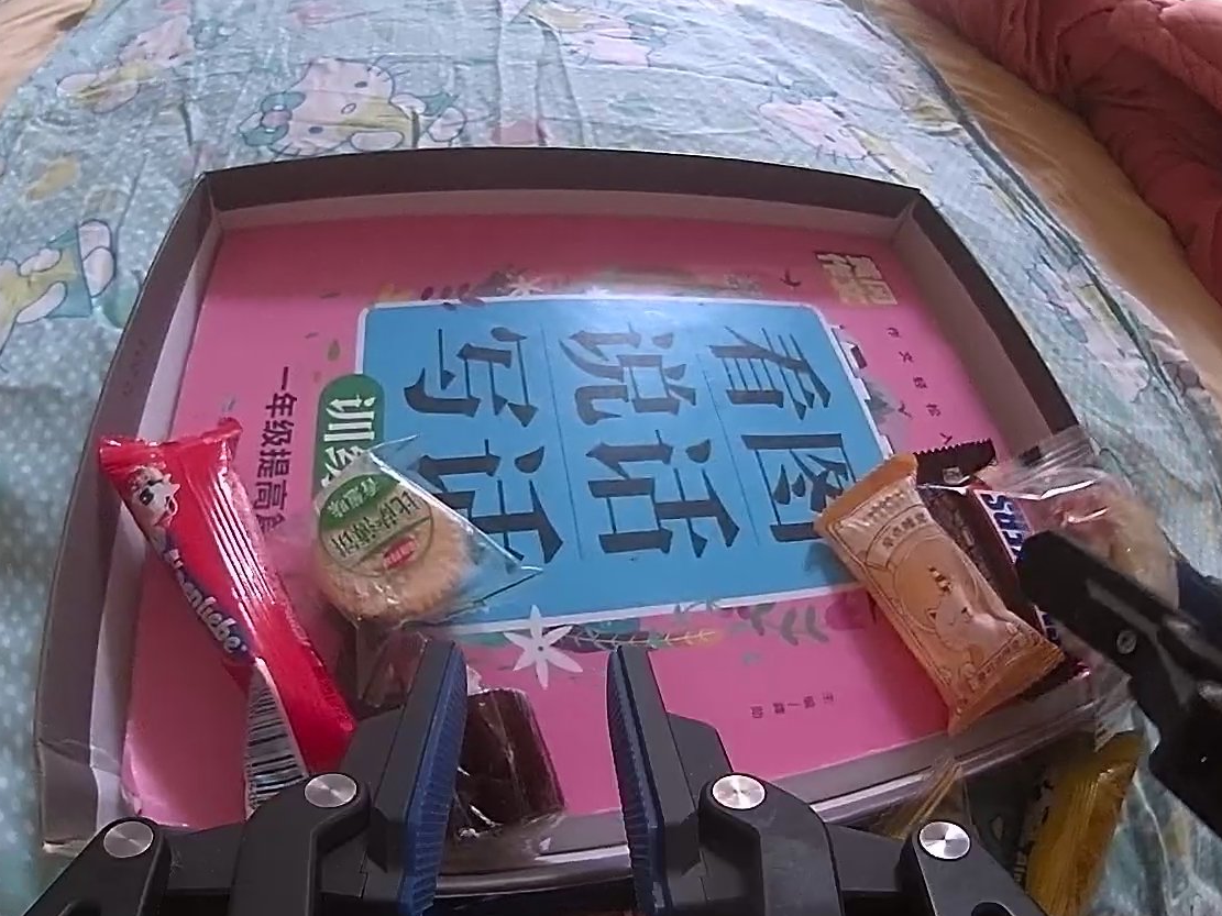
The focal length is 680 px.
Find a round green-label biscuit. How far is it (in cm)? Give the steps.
Pixel: (392, 554)
Endpoints: (345, 613), (452, 510)
Apparent size = sqrt((452 - 345)^2 + (613 - 510)^2) = 149 px
True size ≈ 3.4 cm
Depth = focal length * true size / apparent size = 680 * 3.4 / 149 = 15.5 cm
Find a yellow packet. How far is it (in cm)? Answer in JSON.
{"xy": [1075, 823], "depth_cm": 12.2}
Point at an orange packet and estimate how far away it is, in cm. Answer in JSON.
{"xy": [940, 604], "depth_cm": 15.6}
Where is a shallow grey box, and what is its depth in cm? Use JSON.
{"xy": [167, 350], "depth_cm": 18.7}
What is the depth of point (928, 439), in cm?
21.1
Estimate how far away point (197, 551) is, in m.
0.13
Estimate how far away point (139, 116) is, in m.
0.28
